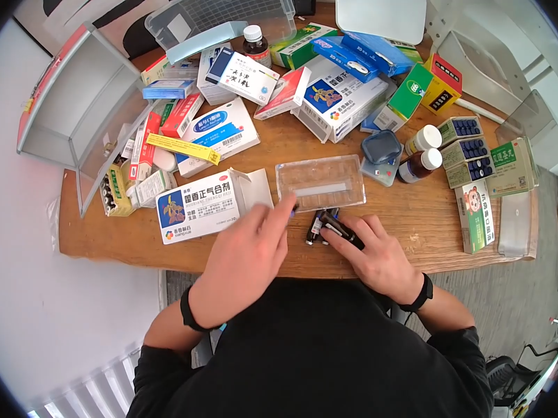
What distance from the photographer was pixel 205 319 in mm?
229

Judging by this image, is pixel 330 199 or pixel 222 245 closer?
pixel 222 245

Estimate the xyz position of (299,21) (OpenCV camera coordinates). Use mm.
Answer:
(52, -488, 397)

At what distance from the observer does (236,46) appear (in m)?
0.33

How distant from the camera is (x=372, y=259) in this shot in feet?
0.89

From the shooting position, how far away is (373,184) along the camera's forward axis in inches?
13.61

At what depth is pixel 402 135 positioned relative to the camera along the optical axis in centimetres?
34.7

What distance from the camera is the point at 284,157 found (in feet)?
1.18

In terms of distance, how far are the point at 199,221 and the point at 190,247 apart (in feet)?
0.26

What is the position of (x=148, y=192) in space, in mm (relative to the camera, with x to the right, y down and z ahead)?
(-238, -29, 338)

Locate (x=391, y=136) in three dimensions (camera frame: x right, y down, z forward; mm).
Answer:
(192, -122, 314)

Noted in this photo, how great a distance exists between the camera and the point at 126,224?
0.39 m

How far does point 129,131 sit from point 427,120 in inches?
24.08

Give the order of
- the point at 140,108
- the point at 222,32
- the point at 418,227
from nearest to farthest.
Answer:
the point at 222,32 < the point at 418,227 < the point at 140,108

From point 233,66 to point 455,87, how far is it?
408 millimetres

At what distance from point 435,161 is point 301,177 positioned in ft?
0.71

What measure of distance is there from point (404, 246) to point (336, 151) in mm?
213

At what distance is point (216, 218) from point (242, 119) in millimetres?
176

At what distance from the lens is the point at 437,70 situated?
253 mm

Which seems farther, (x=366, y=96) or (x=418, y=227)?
(x=418, y=227)

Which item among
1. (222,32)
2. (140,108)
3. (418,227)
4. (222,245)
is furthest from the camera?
(140,108)

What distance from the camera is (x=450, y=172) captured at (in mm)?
322

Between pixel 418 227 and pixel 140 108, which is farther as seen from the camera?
pixel 140 108
